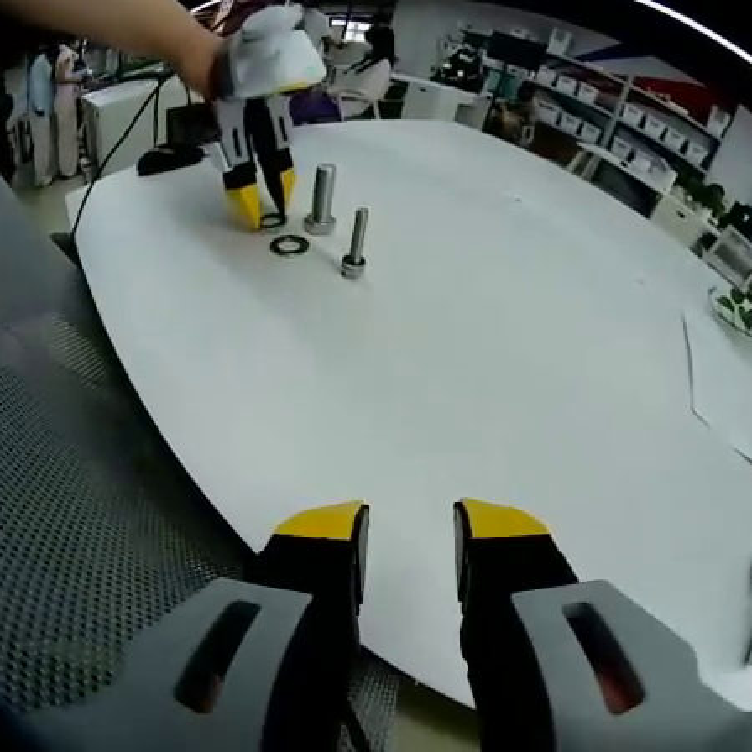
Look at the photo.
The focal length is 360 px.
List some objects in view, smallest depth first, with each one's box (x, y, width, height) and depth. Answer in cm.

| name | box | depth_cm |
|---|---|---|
| silver metal bolt | [341, 208, 28, 71] | 28.7 |
| black metal washer | [270, 235, 41, 22] | 31.2 |
| silver metal bolt | [304, 164, 32, 71] | 32.8 |
| white storage bin | [621, 104, 24, 24] | 316.7 |
| white storage bin | [534, 99, 28, 29] | 392.4 |

